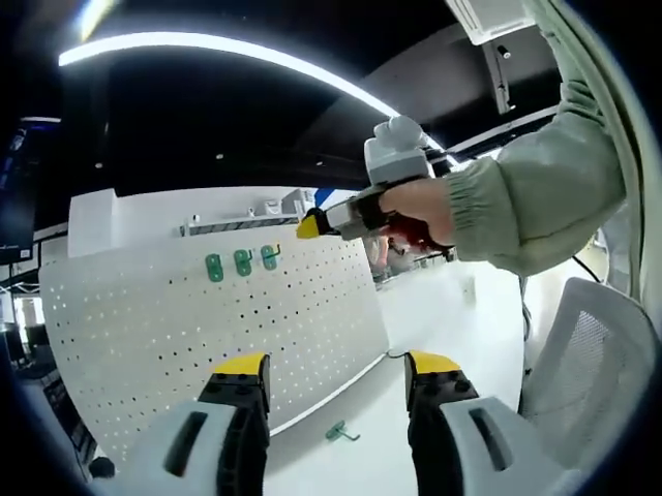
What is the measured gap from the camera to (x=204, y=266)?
0.964 feet

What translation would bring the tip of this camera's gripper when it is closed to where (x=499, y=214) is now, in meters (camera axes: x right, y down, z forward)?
(0.129, -0.080, 0.008)

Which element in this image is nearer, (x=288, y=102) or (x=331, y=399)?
(x=331, y=399)

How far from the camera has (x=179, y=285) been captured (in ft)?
0.852

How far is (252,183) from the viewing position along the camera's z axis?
309.6 cm

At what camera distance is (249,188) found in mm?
3080

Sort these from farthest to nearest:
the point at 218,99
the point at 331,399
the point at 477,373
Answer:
the point at 218,99 > the point at 331,399 > the point at 477,373

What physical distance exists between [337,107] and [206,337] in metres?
2.953

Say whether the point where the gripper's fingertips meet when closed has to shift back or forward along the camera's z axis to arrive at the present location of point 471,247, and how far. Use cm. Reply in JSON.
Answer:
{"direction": "forward", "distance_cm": 3.4}

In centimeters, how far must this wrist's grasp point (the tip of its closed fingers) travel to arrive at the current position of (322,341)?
31.5

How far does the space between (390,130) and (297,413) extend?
46.9 centimetres

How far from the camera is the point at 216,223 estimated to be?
217.3 cm

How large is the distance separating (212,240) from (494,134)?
5678mm

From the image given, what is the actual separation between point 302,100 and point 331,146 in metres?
1.149

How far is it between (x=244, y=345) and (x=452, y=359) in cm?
41.8

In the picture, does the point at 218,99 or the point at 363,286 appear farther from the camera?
the point at 218,99

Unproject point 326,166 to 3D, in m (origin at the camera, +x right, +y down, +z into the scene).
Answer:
(-0.161, -1.521, 3.647)

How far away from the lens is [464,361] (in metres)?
0.358

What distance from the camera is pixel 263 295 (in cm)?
35.3

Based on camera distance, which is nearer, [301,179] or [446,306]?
[446,306]

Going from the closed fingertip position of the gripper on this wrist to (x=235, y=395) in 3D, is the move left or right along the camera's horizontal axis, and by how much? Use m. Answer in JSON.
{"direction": "left", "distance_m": 0.037}

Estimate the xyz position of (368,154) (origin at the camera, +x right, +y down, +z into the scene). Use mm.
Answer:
(37, -109, 222)

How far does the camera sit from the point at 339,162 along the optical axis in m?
3.721

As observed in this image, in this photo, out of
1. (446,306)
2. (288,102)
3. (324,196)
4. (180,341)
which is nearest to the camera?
(180,341)

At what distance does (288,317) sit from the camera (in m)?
0.375

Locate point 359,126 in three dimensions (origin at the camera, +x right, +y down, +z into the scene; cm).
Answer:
(36.2, -191.8, 290.7)
